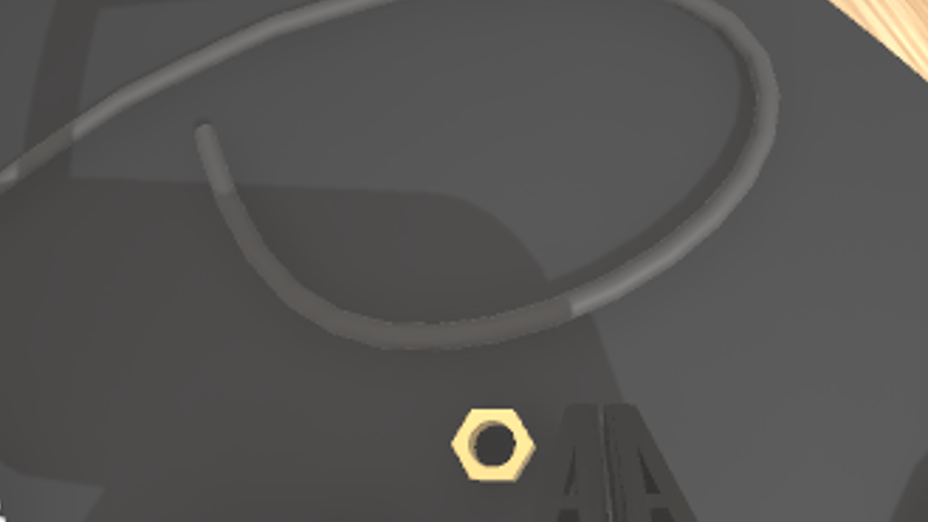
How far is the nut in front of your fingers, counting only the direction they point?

1.1 centimetres.

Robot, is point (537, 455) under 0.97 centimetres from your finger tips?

Nope.

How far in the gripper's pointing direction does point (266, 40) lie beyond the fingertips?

8.0 centimetres.

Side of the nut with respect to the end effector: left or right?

Left.

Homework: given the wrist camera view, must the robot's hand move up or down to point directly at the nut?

Down.

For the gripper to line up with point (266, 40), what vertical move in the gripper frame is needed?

5.2 centimetres up.

